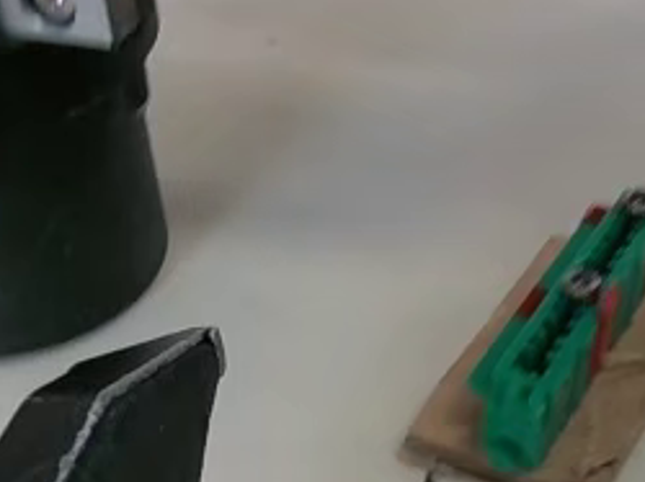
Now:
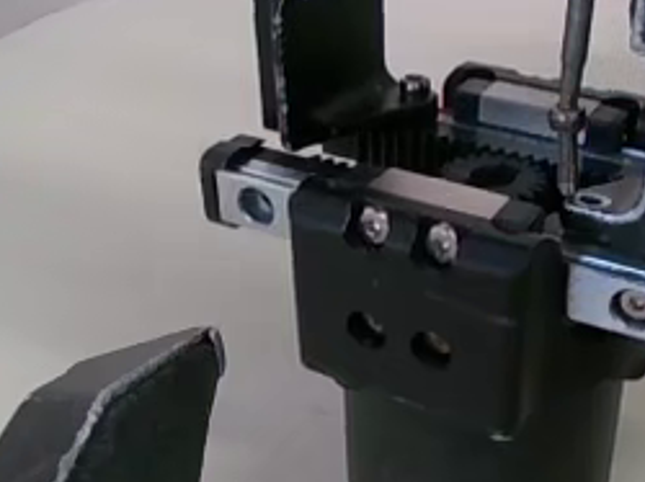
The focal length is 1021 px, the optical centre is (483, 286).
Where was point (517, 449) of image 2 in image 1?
out of view
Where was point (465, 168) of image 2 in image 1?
out of view
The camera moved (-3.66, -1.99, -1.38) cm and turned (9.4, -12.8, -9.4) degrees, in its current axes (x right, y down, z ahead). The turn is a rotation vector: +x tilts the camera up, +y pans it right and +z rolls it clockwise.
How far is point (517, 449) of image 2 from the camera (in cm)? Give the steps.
Same point in image 1: out of view, so can't triangulate
Depth ≈ 15.3 cm
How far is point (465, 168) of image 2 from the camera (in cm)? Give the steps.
Same point in image 1: out of view, so can't triangulate
Depth ≈ 15.7 cm
